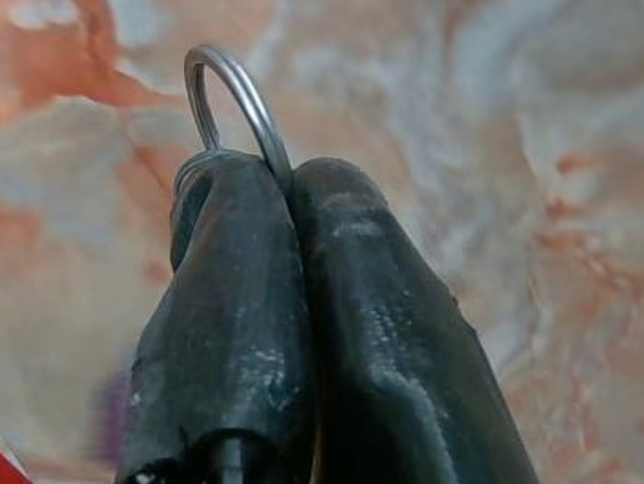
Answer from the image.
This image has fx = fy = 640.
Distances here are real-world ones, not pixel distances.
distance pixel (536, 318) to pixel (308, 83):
17.0 centimeters
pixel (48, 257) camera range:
26.3 centimeters
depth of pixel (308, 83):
24.7 centimeters
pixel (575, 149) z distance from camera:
28.5 centimeters
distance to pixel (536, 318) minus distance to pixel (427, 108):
6.8 centimeters
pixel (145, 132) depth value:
24.4 centimeters
